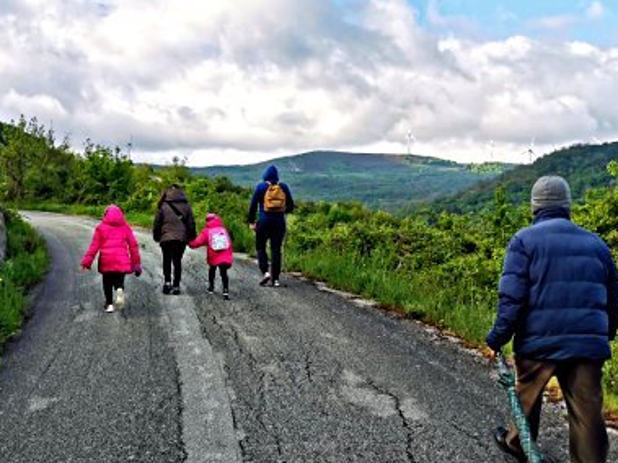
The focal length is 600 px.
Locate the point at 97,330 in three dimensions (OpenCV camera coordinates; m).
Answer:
(-2.72, 1.27, 7.42)

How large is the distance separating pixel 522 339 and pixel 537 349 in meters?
0.12

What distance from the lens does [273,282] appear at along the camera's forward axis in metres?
10.6

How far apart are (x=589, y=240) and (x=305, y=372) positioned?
2903 millimetres

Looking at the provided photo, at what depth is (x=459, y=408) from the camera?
5.11 m

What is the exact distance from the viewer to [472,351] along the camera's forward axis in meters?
7.00

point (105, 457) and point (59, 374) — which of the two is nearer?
point (105, 457)

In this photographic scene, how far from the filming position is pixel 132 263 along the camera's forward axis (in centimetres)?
874

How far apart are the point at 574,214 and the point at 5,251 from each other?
10848 mm

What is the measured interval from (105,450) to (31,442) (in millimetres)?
610

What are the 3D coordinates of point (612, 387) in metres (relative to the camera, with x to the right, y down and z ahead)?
(2.79, 1.45, 5.86)

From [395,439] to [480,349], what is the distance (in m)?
2.92

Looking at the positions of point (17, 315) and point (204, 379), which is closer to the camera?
point (204, 379)

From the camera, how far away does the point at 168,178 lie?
112 ft

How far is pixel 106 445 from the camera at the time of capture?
4.18 meters

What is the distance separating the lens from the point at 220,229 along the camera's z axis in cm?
971

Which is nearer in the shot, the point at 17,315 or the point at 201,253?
the point at 17,315

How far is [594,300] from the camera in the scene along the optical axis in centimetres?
395

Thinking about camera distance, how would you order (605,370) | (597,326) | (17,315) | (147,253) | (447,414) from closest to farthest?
(597,326)
(447,414)
(605,370)
(17,315)
(147,253)

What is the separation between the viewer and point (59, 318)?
8024mm

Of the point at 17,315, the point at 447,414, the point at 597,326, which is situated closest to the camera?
the point at 597,326

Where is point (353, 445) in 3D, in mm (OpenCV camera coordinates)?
(303, 1532, 4312)

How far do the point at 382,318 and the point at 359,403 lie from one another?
3368mm
